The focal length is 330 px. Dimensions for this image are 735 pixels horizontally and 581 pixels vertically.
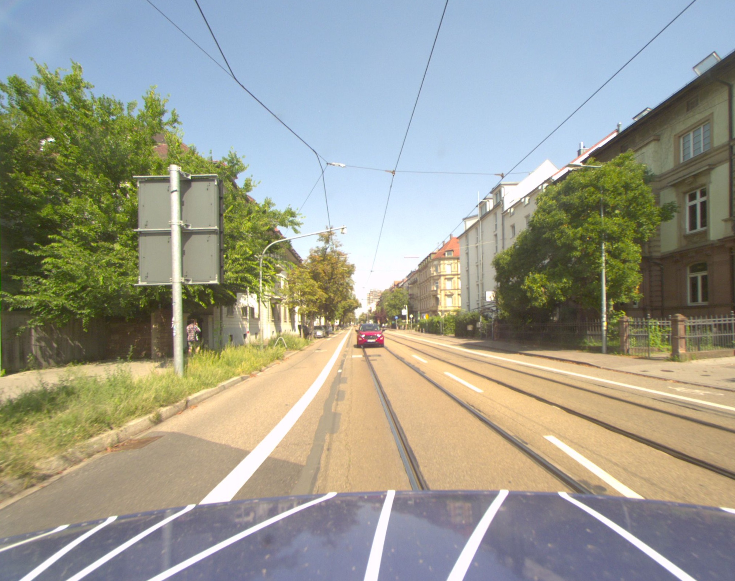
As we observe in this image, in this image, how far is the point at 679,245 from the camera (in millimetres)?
17133

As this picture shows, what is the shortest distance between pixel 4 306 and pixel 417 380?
12747 millimetres

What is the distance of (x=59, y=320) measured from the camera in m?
12.1

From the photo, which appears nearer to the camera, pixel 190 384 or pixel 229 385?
pixel 190 384

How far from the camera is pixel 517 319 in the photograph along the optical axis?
2298 cm

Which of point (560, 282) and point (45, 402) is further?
point (560, 282)

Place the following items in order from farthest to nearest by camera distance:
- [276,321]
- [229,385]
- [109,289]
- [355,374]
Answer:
[276,321], [109,289], [355,374], [229,385]

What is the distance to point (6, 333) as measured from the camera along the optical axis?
11.2 meters

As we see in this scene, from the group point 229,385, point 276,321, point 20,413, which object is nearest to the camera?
point 20,413

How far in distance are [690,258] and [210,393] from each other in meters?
22.5

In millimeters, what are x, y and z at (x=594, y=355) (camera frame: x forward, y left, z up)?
(15176, -11086, -3150)

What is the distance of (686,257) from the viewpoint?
1668cm

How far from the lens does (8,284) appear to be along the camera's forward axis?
40.8ft

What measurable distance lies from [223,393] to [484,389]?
668cm

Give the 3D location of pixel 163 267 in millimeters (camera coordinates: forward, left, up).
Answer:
(10115, 5778, 592)

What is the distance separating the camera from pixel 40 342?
12245 mm

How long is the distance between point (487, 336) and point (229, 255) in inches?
910

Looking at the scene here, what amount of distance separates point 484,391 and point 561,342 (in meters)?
16.6

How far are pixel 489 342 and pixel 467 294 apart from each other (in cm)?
2332

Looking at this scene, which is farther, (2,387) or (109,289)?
(109,289)

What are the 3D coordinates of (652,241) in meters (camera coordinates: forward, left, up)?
(18.27, -16.36, 2.79)

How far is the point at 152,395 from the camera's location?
6.24 m

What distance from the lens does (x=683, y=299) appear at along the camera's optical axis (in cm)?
1673
